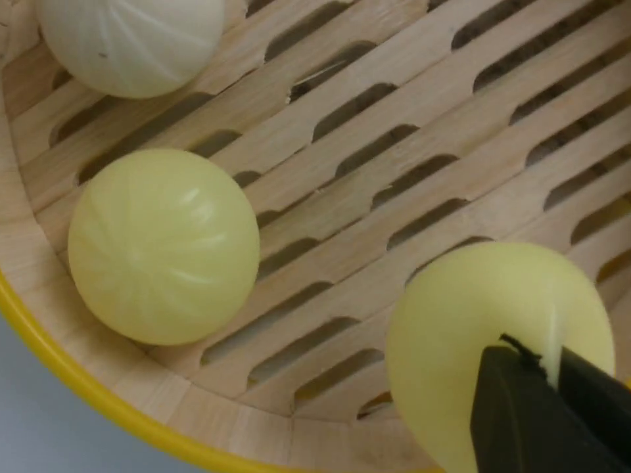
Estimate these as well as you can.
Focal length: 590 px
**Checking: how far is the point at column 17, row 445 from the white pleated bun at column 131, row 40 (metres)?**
The straight-line distance between the point at column 17, row 445 and the white pleated bun at column 131, row 40 is 0.164 metres.

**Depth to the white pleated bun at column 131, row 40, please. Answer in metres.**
The distance between the lens and the white pleated bun at column 131, row 40 is 0.152 metres.

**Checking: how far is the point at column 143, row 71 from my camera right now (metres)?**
From the lens, the point at column 143, row 71 is about 0.157 metres away.

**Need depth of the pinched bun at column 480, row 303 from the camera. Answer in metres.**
In this image, the depth of the pinched bun at column 480, row 303 is roughly 0.120 metres.

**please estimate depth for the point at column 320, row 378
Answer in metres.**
In this image, the depth of the point at column 320, row 378 is roughly 0.194 metres.

